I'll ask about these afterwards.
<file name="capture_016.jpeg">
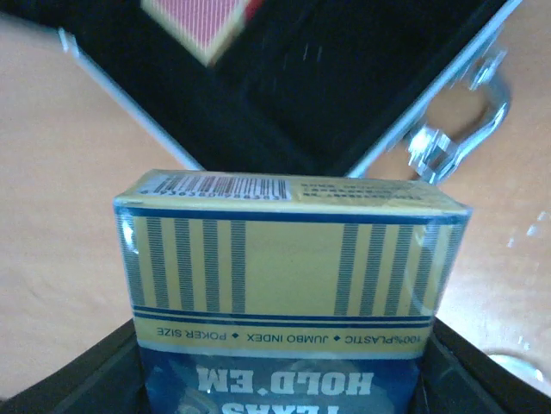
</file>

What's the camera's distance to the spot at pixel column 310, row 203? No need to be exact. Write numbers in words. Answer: Sixty-three millimetres.
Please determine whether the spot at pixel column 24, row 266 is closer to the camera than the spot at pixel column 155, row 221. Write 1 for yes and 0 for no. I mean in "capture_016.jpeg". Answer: 0
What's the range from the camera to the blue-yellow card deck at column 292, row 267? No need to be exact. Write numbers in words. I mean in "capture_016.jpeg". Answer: Sixty-six millimetres.
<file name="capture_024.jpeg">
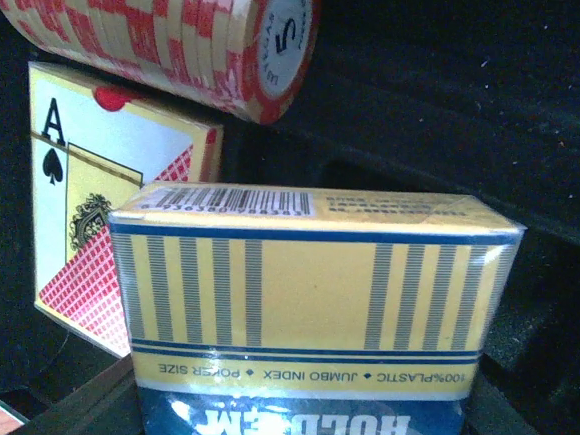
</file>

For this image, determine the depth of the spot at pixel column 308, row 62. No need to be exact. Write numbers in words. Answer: Ninety-nine millimetres.
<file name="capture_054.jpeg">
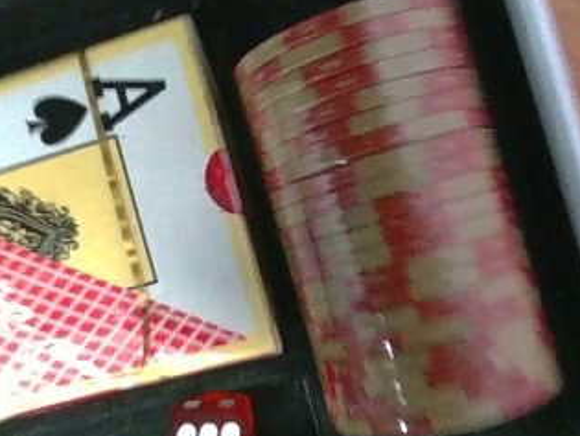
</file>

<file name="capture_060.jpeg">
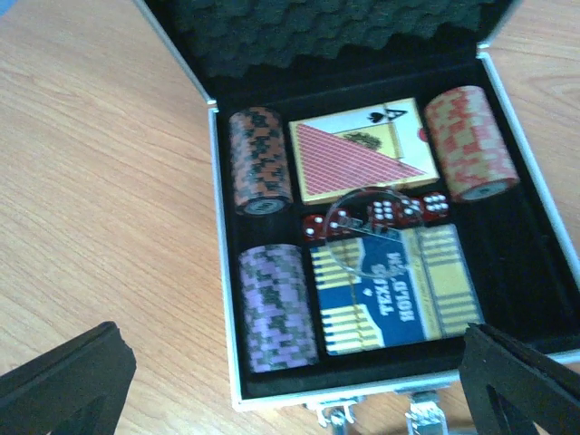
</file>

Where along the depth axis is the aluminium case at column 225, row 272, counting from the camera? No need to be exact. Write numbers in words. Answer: Two hundred eighteen millimetres.
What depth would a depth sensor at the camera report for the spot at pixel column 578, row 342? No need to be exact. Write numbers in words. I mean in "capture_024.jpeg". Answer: Eighty-seven millimetres.
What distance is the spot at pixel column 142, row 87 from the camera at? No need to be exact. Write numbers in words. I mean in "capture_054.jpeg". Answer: One hundred thirty-three millimetres.
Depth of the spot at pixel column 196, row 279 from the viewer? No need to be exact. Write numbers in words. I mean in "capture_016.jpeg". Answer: Sixty-seven millimetres.
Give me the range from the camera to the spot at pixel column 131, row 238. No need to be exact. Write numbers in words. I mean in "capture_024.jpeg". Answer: Sixty-four millimetres.
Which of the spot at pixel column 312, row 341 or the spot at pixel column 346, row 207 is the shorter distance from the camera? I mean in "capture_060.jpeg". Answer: The spot at pixel column 312, row 341.
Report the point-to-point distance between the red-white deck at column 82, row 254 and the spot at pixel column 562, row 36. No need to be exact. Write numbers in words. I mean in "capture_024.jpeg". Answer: One hundred forty-five millimetres.
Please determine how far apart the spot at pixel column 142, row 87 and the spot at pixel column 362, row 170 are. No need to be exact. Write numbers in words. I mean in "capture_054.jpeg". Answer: Forty-five millimetres.
